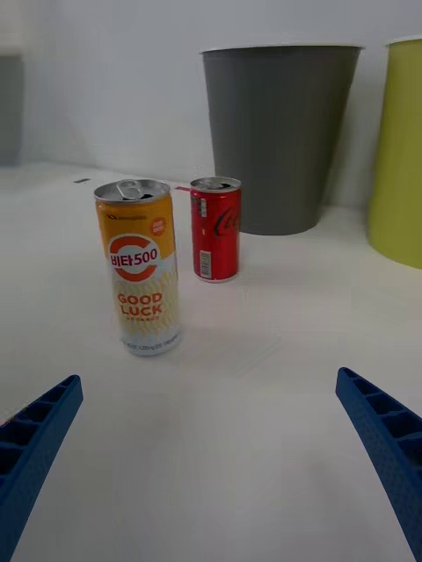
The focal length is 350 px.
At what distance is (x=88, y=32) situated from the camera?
72.8cm

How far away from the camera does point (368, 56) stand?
0.49 meters

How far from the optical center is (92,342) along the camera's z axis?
0.30 metres

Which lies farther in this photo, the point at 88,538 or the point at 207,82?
the point at 207,82

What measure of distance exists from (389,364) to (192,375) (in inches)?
6.26

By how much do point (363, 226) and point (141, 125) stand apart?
0.53 m

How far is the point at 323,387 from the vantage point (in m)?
0.26

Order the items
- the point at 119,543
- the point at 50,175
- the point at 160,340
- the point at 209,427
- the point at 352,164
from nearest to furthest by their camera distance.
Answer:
the point at 119,543 < the point at 209,427 < the point at 160,340 < the point at 352,164 < the point at 50,175

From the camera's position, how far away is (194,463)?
0.684 feet

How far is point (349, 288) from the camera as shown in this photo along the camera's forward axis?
37.4cm

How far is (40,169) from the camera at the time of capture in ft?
2.87

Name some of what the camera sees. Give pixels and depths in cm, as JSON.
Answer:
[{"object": "red can", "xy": [215, 228], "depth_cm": 34.8}]

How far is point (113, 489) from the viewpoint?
195 millimetres

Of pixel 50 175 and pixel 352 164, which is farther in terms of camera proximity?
pixel 50 175

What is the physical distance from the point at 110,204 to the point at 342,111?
364 mm

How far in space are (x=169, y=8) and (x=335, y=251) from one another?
54.2 cm

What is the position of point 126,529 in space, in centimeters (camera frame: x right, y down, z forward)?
(-4.4, 12.9, 17.8)

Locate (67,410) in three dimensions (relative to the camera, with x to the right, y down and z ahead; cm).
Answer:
(-5.6, 5.1, 13.6)
